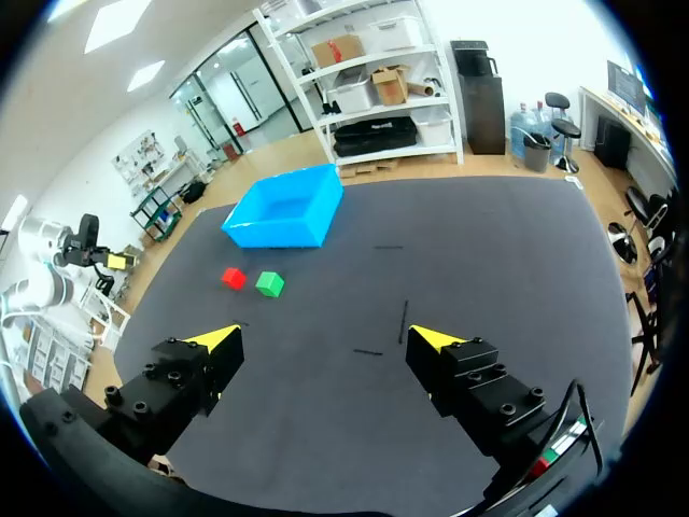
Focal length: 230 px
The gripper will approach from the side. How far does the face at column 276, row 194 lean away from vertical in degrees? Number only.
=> 6
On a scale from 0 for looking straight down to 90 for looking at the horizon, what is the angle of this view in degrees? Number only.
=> 44
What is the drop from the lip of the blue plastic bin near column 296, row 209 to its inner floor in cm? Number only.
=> 7.2
